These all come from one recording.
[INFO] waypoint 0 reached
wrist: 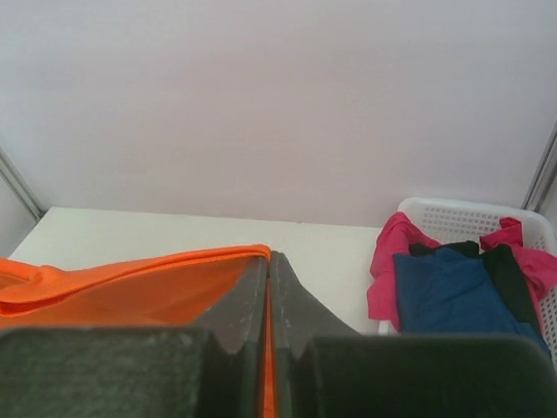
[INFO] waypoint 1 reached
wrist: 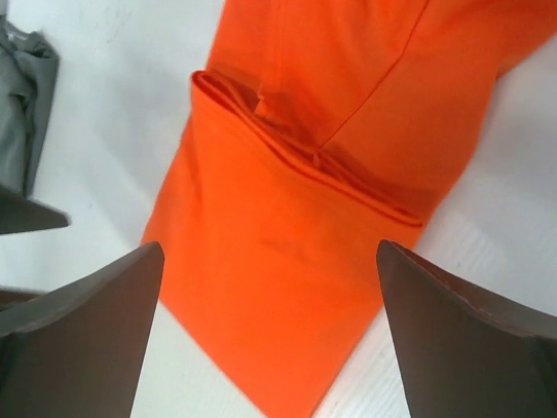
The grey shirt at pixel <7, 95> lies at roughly 18 inches from the camera.
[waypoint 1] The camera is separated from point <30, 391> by 3 inches.
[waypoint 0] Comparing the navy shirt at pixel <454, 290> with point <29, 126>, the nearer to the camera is the navy shirt at pixel <454, 290>.
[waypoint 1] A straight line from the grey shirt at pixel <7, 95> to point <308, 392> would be 18 inches long.
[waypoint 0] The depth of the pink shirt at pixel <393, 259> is 27 inches.
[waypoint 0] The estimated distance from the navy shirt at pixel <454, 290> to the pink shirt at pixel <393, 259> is 5 inches.
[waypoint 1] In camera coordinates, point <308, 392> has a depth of 10 inches.
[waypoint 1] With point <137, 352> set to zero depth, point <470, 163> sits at 3 inches.
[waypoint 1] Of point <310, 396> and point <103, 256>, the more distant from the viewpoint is point <103, 256>.
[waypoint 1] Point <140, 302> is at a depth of 5 inches.
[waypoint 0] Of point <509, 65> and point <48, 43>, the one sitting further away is point <48, 43>.
